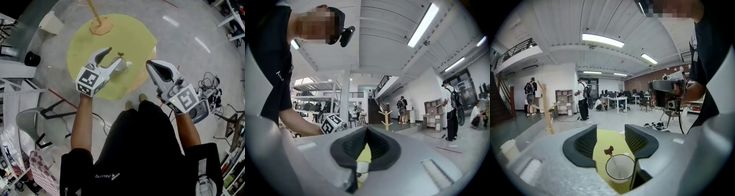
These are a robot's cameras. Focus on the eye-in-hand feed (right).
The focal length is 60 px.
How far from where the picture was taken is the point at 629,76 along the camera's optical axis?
19.852 ft

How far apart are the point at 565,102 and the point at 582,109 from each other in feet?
4.140

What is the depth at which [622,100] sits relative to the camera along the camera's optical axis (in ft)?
11.021

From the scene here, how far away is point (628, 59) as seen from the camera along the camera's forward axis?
108.32 inches

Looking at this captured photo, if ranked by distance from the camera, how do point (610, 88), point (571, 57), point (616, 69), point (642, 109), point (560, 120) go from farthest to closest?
point (610, 88) > point (616, 69) > point (642, 109) > point (571, 57) > point (560, 120)

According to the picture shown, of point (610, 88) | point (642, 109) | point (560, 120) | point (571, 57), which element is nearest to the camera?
point (560, 120)

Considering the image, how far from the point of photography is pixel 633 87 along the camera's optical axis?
613.0 cm

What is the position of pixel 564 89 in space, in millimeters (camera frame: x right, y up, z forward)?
(-2566, 393, 2523)

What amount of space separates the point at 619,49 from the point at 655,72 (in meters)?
3.607

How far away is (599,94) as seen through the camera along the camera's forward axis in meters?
5.348

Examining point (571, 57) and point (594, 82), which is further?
point (594, 82)

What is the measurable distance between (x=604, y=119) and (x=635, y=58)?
368.2cm

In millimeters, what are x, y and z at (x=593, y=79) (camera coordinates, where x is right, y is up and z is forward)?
(-1854, 1708, 5257)

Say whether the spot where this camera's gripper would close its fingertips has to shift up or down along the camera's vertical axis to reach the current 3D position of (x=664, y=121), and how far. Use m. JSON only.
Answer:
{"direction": "down", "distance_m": 0.867}

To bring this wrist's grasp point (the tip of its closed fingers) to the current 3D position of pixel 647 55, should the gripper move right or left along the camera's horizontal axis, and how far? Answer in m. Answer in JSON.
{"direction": "right", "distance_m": 1.504}

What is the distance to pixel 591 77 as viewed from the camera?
502.8cm

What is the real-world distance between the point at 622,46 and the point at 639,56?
1.233 metres

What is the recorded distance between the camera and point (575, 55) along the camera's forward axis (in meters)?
2.230

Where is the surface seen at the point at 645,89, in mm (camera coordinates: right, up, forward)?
(2977, 753, 4877)

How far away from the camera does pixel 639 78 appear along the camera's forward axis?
17.499ft

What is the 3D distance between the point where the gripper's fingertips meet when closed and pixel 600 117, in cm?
257.8

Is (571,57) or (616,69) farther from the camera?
(616,69)

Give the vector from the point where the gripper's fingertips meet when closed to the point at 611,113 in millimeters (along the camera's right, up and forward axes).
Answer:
(-78, -837, 2880)

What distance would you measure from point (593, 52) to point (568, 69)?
67.19 inches

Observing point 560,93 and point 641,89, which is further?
point 641,89

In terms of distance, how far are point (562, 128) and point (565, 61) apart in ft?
11.352

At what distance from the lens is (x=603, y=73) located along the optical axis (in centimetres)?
502.2
